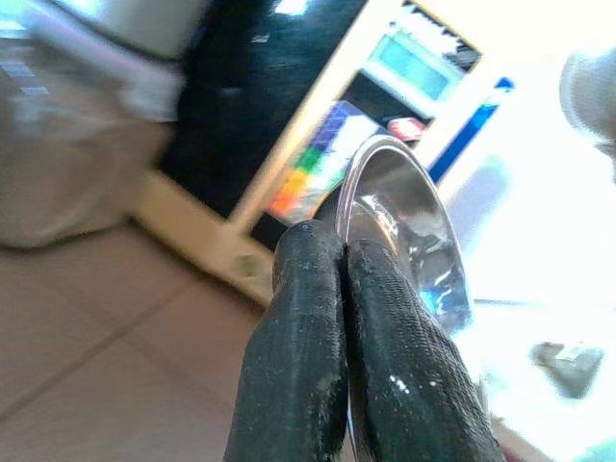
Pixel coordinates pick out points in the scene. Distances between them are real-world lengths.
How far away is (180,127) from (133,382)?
0.625ft

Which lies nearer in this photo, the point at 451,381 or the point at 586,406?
the point at 451,381

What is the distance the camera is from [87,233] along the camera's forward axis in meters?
0.30

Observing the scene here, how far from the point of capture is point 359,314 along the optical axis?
0.07m

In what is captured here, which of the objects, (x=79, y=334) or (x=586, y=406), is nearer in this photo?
(x=79, y=334)

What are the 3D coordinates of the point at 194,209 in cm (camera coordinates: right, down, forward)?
(-9.8, -1.8, 32.1)

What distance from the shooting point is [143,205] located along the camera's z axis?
1.072 feet

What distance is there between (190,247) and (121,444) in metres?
0.17

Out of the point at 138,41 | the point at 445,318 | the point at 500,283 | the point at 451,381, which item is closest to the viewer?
the point at 451,381

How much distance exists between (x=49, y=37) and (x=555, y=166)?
482 mm

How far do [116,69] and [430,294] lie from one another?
8.98 inches

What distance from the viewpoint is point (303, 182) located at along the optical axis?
0.30 metres

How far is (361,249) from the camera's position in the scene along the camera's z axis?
0.08 metres

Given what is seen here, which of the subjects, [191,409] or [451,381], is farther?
[191,409]

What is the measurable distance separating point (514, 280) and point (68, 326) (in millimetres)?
464

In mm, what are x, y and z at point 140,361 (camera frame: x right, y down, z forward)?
(-106, 80, 236)

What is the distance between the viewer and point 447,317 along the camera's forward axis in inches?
8.73

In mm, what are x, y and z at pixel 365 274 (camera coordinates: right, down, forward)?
(10, 9, 75)

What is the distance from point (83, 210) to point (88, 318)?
0.237 ft

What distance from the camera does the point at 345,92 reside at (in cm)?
28.6

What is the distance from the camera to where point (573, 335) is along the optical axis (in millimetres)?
477

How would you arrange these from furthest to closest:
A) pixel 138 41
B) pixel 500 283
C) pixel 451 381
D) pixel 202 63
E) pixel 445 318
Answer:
pixel 500 283 > pixel 202 63 > pixel 138 41 > pixel 445 318 > pixel 451 381

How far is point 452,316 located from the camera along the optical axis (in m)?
0.22
